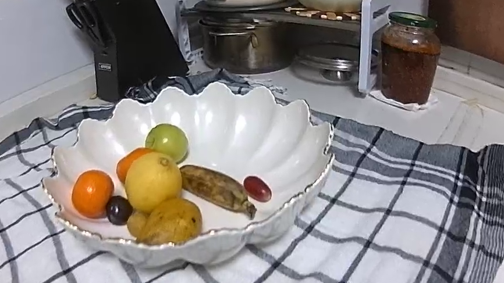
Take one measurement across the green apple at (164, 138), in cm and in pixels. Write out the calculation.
Actual size ~ 4.9 cm
Endpoints: (149, 131), (188, 150)
Size in pixels = sqrt((188 - 149)**2 + (150 - 131)**2) = 43 px
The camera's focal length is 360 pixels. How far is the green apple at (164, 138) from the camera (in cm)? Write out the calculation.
Depth = focal length * actual size / size in pixels = 360 * 4.9 / 43 = 41.0 cm
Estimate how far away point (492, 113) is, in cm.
49.0
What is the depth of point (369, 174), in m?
0.374
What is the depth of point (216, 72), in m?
0.590
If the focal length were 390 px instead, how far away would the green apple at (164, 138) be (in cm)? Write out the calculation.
Depth = focal length * actual size / size in pixels = 390 * 4.9 / 43 = 44.4 cm
